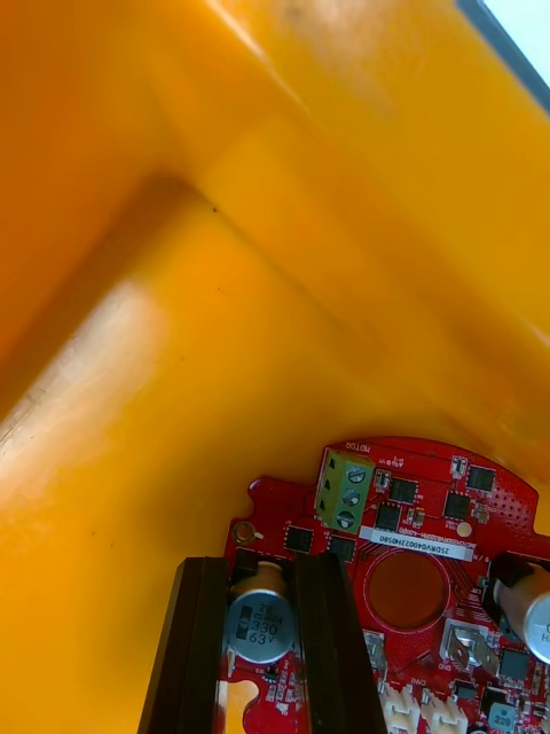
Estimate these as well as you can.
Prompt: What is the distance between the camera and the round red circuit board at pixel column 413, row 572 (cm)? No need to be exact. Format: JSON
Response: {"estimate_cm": 11}

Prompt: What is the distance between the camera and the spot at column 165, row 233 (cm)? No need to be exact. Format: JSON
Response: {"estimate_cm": 10}

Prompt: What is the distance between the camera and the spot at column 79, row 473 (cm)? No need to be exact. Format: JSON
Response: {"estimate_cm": 11}

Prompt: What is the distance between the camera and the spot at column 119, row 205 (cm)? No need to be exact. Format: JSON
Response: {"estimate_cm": 9}

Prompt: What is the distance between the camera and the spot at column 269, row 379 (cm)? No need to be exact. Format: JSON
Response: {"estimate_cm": 11}

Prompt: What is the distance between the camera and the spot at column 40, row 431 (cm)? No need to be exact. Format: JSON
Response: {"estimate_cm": 11}

